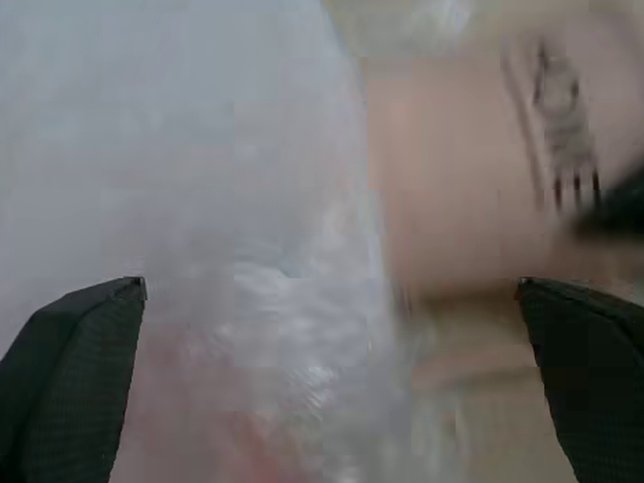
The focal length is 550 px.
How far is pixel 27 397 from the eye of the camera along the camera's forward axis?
0.058m

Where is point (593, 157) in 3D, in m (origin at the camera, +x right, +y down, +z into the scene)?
(0.068, -0.021, 0.144)

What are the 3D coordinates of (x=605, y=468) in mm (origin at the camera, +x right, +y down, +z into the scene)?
(39, 31, 77)

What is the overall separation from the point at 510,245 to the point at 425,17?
15.5cm

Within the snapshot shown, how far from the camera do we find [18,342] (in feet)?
0.222

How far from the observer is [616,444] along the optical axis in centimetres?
7.4

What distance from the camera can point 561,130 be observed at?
14.8cm

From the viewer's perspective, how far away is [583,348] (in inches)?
3.28

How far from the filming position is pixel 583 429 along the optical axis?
0.271 ft

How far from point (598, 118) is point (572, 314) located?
0.081 meters

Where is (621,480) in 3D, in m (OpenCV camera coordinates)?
(0.039, 0.031, 0.073)

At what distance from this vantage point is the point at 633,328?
75 mm

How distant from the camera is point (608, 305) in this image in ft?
0.271

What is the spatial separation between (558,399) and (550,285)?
1.9 centimetres

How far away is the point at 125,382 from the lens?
86 mm

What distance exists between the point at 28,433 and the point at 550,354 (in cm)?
7.9
